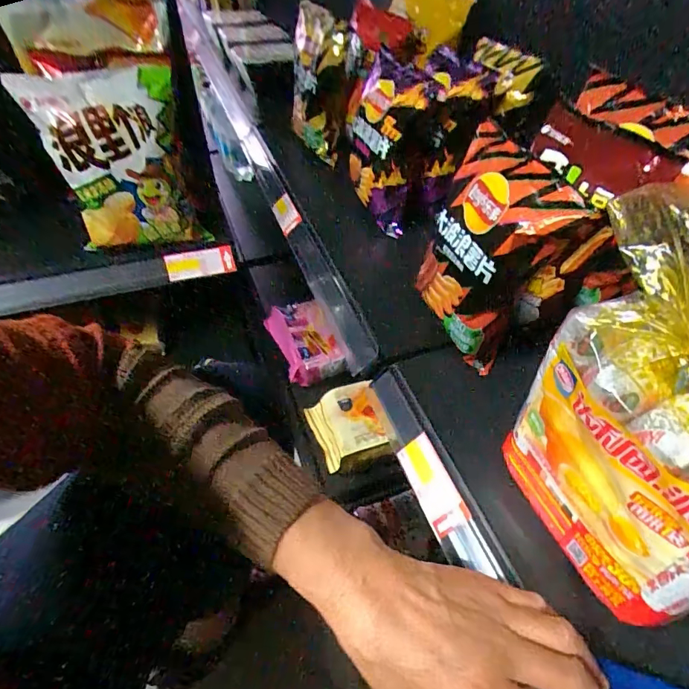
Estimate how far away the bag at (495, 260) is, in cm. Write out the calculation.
Endpoints: (549, 167), (434, 315)
Physical size ≈ 19.9 cm
Size in pixels = √((549 - 434)² + (315 - 167)²) = 187 px
Focal length ≈ 440 px
Depth = focal length · physical size / size in pixels = 440 · 19.9 / 187 = 46.8 cm
